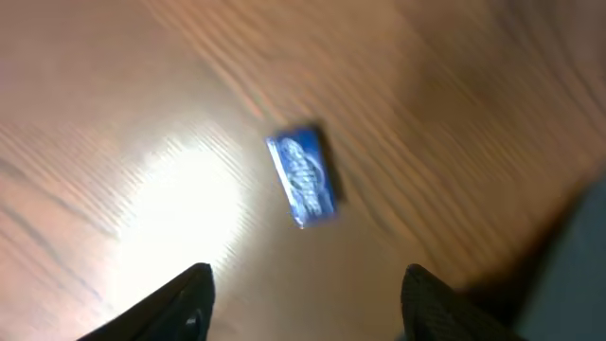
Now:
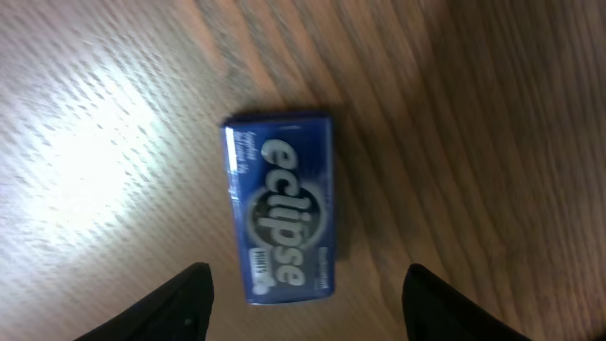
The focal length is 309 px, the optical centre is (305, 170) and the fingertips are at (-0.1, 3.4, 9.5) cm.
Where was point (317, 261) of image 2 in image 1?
[324, 196]
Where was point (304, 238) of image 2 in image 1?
[315, 184]
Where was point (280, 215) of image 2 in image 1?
[300, 174]
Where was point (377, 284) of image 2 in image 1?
[369, 215]
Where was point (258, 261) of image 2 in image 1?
[294, 196]
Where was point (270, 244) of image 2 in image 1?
[299, 189]
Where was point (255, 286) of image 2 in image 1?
[295, 209]
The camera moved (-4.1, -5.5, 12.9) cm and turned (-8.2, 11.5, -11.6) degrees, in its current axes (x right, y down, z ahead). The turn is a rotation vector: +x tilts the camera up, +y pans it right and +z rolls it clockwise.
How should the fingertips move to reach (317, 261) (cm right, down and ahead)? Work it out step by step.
Match in image 1: (324, 196)
Lens distortion: small
Without the rotation = (324, 196) rotated by (8.2, -11.5, 11.6) degrees = (261, 149)
Shift in y = 149 - 261 = -112 px
Pixels from centre = 149 - 170 = -21 px
Depth = (focal length · move down - pixels from centre · move ahead) / shift = (309 · (-5.5) - (-21) · 12.9) / (-112) = (-1699.5 - (-270.9)) / (-112) = -1428.6 / (-112) = 12.8 cm
Right of the camera = (x - centre x) · depth / focal length = (317 - 305) · 12.8 / 309 = 0.5 cm
Down from the camera = (y - centre y) · depth / focal length = (261 - 170) · 12.8 / 309 = 3.8 cm
Offset = (right, down, depth) - fingertips = (0.5, 3.8, 12.8) - (-0.1, 3.4, 9.5) = (0.6, 0.4, 3.3) cm
Would closing now pinch that exact spot? no
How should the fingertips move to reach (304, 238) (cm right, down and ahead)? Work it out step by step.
Match in image 1: (315, 184)
Lens distortion: small
Without the rotation = (315, 184) rotated by (8.2, -11.5, 11.6) degrees = (254, 135)
Shift in y = 135 - 238 = -103 px
Pixels from centre = 135 - 170 = -35 px
Depth = (focal length · move down - pixels from centre · move ahead) / shift = (309 · (-5.5) - (-35) · 12.9) / (-103) = (-1699.5 - (-451.5)) / (-103) = -1248 / (-103) = 12.1 cm
Right of the camera = (x - centre x) · depth / focal length = (304 - 305) · 12.1 / 309 = 0.0 cm
Down from the camera = (y - centre y) · depth / focal length = (238 - 170) · 12.1 / 309 = 2.7 cm
Offset = (right, down, depth) - fingertips = (0.0, 2.7, 12.1) - (-0.1, 3.4, 9.5) = (0.1, -0.7, 2.6) cm
Would closing now pinch that exact spot? no
